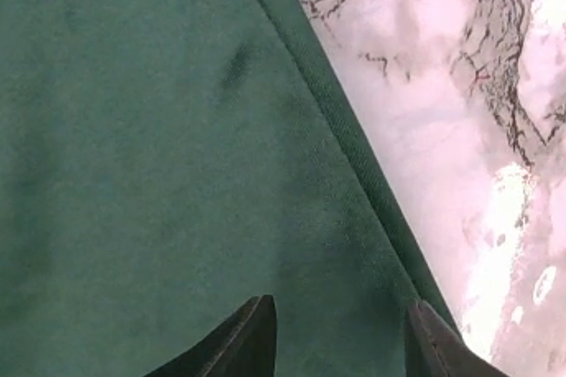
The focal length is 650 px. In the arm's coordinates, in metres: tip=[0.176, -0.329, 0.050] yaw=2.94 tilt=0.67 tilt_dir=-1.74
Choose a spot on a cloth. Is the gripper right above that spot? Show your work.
Cloth: at (99, 144)
Spot straight below the gripper: (341, 279)
Error right in the image ≈ -0.065 m
Error up in the image ≈ 0.038 m
Image right, in the arm's axes = (cos(yaw), sin(yaw)) = (cos(2.94), sin(2.94)) = (-0.980, 0.200)
Image up, in the arm's axes = (-sin(yaw), cos(yaw)) = (-0.200, -0.980)
Move = error right × image right + error up × image up = -0.065 × (-0.980, 0.200) + 0.038 × (-0.200, -0.980) = (0.056, -0.050) m
Goal = tip + move = (0.176, -0.329) + (0.056, -0.050) = (0.232, -0.379) m
Distance to move = √(0.056² + (-0.050)²) = 0.075 m
Lined up (within 0.02 m)? 0.075 ≥ 0.02, so no
